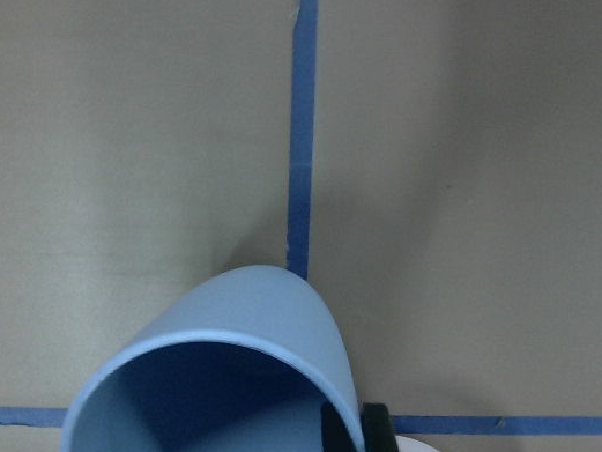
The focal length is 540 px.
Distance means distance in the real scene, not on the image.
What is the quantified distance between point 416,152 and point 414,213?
0.027m

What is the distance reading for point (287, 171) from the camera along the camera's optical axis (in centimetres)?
23.2

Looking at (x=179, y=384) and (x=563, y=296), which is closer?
(x=179, y=384)

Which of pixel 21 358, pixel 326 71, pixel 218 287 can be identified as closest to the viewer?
pixel 218 287

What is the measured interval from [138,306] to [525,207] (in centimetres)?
17.9

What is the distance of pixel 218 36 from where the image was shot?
22.2cm

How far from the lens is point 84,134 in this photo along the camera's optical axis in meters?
0.229

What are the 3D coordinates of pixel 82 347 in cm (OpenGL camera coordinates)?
(-10.0, -5.6, -24.7)

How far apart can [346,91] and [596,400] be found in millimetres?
189

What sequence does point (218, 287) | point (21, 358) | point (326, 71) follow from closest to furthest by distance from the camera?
point (218, 287), point (326, 71), point (21, 358)

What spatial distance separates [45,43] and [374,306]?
178 mm

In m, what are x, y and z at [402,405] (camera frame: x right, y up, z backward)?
(0.049, -0.086, -0.253)

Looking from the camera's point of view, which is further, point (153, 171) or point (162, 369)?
point (153, 171)

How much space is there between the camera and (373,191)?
0.234 m

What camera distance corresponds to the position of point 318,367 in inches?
5.38

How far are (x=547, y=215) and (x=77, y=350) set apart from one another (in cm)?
22.1

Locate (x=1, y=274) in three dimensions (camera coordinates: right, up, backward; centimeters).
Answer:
(-13.3, -2.2, -24.1)

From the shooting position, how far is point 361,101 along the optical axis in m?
0.227

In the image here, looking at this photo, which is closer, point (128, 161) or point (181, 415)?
point (181, 415)

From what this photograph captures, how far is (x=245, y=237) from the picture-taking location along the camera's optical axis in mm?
238

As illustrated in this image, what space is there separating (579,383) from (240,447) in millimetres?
165

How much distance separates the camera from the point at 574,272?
24.1 centimetres

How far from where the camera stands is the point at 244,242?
0.238m
